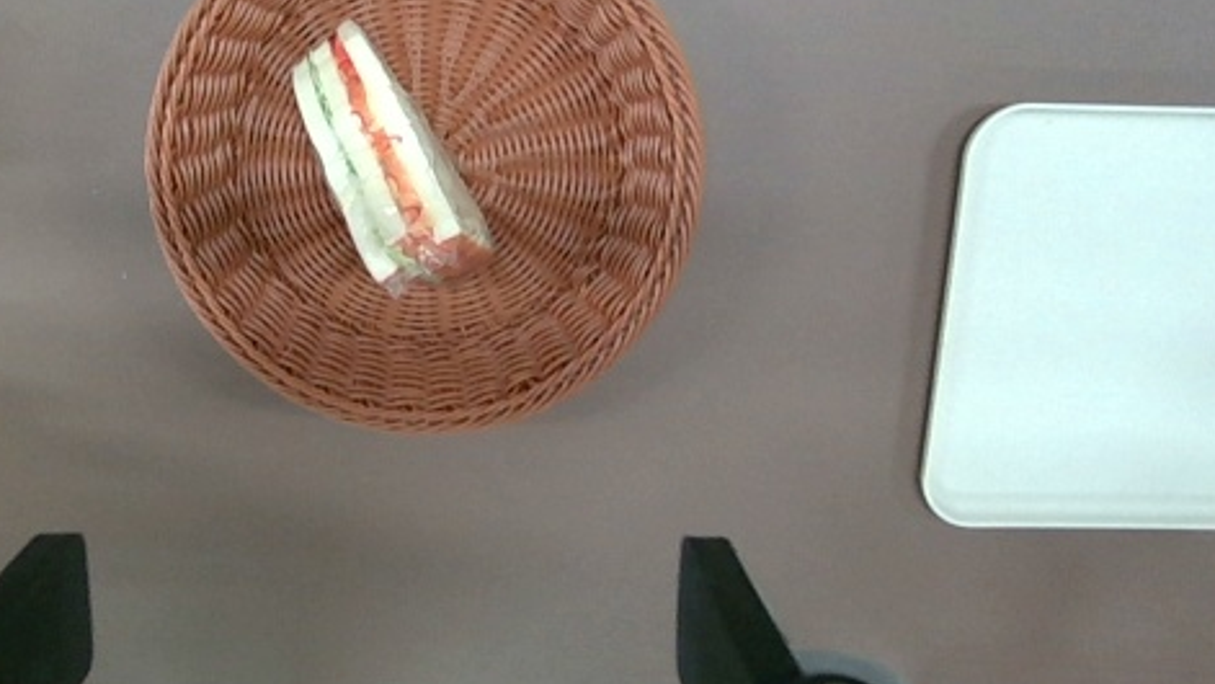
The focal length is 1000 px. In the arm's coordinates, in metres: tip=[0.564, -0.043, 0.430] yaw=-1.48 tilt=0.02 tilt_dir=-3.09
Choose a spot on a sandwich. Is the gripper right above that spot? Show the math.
Sandwich: pixel (416, 223)
Going straight down, the gripper lands at: (436, 220)
Offset right in the picture ≈ -0.009 m
Offset up in the picture ≈ -0.002 m
Picture right, in the arm's axes = (cos(yaw), sin(yaw)) = (cos(-1.48), sin(-1.48)) = (0.091, -0.996)
Picture up, in the arm's axes = (-sin(yaw), cos(yaw)) = (0.996, 0.091)
Move = offset right · picture right + offset up · picture up = -0.009 · (0.091, -0.996) + (-0.002) · (0.996, 0.091) = (-0.003, 0.009) m
Target = tip + move = (0.564, -0.043) + (-0.003, 0.009) = (0.561, -0.034) m
Distance to move = √((-0.003)² + 0.009²) = 0.009 m
Lined up (within 0.02 m)? 0.009 < 0.02, so yes
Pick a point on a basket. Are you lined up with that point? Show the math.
Basket: pixel (530, 47)
Going straight down, the gripper lands at: (436, 220)
Offset right in the picture ≈ 0.051 m
Offset up in the picture ≈ 0.077 m
Picture right, in the arm's axes = (cos(yaw), sin(yaw)) = (cos(-1.48), sin(-1.48)) = (0.091, -0.996)
Picture up, in the arm's axes = (-sin(yaw), cos(yaw)) = (0.996, 0.091)
Move = offset right · picture right + offset up · picture up = 0.051 · (0.091, -0.996) + 0.077 · (0.996, 0.091) = (0.081, -0.044) m
Target = tip + move = (0.564, -0.043) + (0.081, -0.044) = (0.645, -0.087) m
Distance to move = √(0.081² + (-0.044)²) = 0.092 m
Lined up (within 0.02 m)? 0.092 ≥ 0.02, so no
